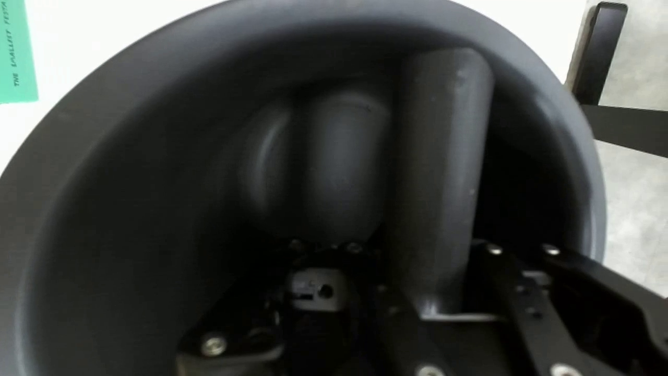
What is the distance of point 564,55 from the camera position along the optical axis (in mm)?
294

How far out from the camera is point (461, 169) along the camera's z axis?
0.106m

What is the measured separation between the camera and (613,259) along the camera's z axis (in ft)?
3.983

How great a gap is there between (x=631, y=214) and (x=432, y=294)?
1392 millimetres

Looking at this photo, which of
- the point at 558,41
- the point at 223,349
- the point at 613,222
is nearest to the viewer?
the point at 223,349

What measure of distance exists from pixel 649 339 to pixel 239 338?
95 mm

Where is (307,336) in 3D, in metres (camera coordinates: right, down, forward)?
(-0.007, 0.037, 0.097)

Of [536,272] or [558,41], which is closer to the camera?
[536,272]

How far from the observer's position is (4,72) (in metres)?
0.350

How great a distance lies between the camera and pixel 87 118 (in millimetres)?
91

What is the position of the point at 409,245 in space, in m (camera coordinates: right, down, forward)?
(0.021, 0.016, 0.111)

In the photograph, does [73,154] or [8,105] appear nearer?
[73,154]

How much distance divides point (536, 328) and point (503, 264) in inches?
1.20

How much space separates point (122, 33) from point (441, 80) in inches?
14.43

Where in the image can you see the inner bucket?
(131,208)

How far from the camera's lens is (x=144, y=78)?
3.64 inches

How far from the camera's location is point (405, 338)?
78mm

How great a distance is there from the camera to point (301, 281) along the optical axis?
0.106 metres
